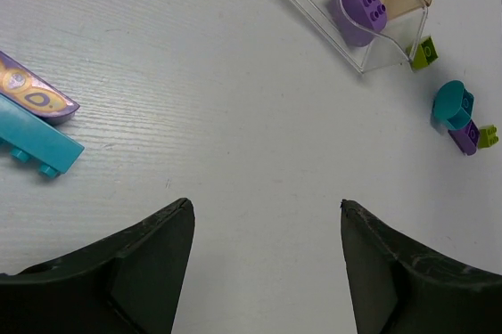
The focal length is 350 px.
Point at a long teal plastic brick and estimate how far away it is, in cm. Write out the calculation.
Pixel: (32, 138)
Endpoints: (18, 159), (42, 121)
Span in the image = sqrt((42 - 18)^2 + (159 - 121)^2) = 45 px
Actual span: about 2.4 cm
Distance = focal length * actual span / span in the image = 350 * 2.4 / 45 = 18.7 cm
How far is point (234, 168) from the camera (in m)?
0.302
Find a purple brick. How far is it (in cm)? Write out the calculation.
Pixel: (363, 6)
Endpoints: (337, 25), (380, 1)
Span in the image = sqrt((380 - 337)^2 + (25 - 1)^2) = 49 px
Actual span: about 5.0 cm
Distance = focal length * actual span / span in the image = 350 * 5.0 / 49 = 35.7 cm
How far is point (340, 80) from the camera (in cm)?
38.8
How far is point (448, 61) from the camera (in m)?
0.539
